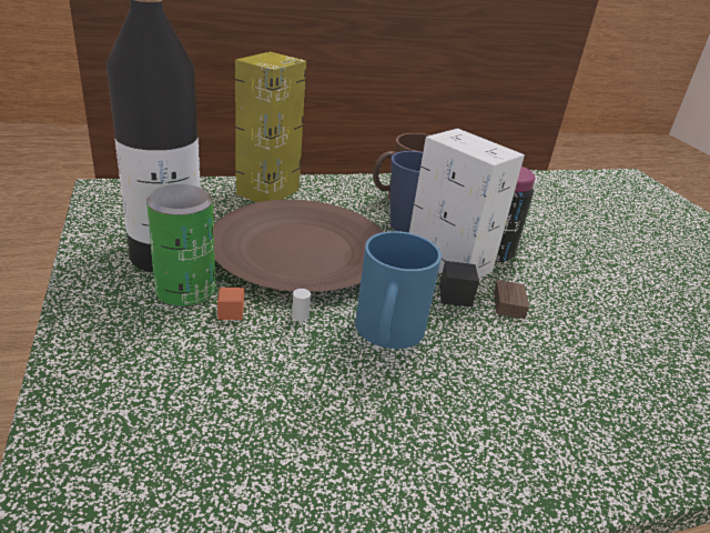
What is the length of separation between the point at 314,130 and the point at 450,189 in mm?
612

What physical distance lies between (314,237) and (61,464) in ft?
1.408

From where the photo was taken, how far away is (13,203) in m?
2.467

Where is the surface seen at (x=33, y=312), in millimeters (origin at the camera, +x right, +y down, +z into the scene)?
(-1047, 150, 1884)

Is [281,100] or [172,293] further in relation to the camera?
[281,100]

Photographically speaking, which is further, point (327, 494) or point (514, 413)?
point (514, 413)

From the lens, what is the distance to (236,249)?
2.419ft

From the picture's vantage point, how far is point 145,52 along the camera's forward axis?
0.566m

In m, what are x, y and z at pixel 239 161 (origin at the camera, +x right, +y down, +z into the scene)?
(-0.172, -0.155, 0.855)

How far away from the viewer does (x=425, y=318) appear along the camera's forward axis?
0.616 meters

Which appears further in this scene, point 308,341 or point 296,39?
point 296,39

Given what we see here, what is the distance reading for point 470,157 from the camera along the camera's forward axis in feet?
2.184

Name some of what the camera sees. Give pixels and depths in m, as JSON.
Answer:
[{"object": "cap", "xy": [301, 304], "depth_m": 0.629}, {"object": "can", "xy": [182, 244], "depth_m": 0.594}, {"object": "box", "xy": [465, 197], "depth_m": 0.689}, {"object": "block", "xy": [458, 283], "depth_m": 0.682}]

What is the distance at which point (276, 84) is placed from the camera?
775mm

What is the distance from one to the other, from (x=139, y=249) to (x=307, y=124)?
64.1 centimetres

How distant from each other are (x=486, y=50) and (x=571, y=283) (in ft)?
2.264

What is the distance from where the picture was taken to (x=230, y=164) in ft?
4.045

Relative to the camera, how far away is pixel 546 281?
0.767 meters
